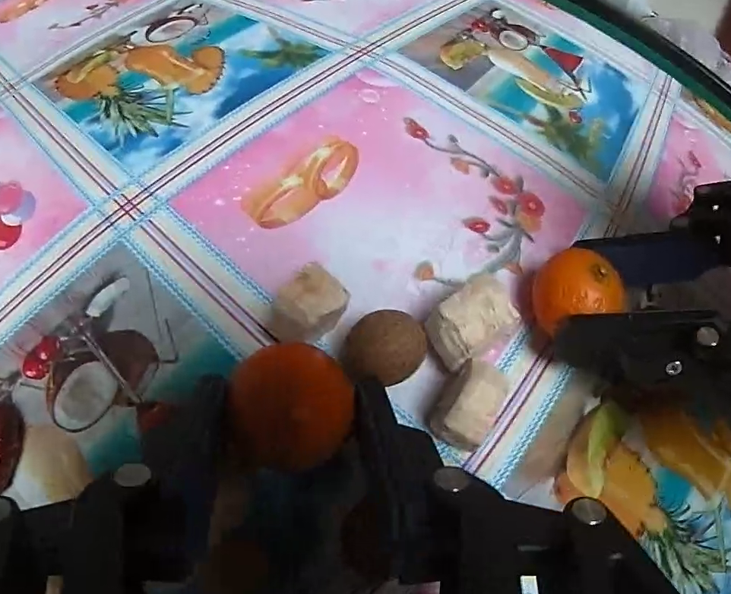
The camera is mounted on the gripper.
Tell me the distance from the viewpoint to the round brown fruit @ 384,346. [centimeters]
From the look of it, the round brown fruit @ 384,346 is 12.3 cm from the camera.

Tell me the distance from the viewpoint to the surface at 615,358. [centimeters]
From the look of it, the surface at 615,358 is 12.0 cm from the camera.

Tell me the distance from the viewpoint to the surface at 587,503. [centimeters]
From the look of it, the surface at 587,503 is 7.4 cm from the camera.

Tell me the distance from the viewpoint to the surface at 306,139. [centimeters]
From the look of it, the surface at 306,139 is 17.6 cm from the camera.

Tell me the distance from the viewpoint to the surface at 263,309. [centimeters]
From the look of it, the surface at 263,309 is 14.0 cm from the camera.

Tell me the distance from the viewpoint to the surface at 282,570. [centimeters]
From the look of it, the surface at 282,570 is 10.6 cm from the camera.

What's the length of the vector from the surface at 615,358 to the surface at 263,309? [centimeters]
Measured in 3D, the distance from the surface at 615,358 to the surface at 263,309 is 10.6 cm.

Between the round brown fruit @ 384,346 and the surface at 587,503, what's the distance? [centimeters]
distance from the round brown fruit @ 384,346 to the surface at 587,503 is roughly 6.7 cm

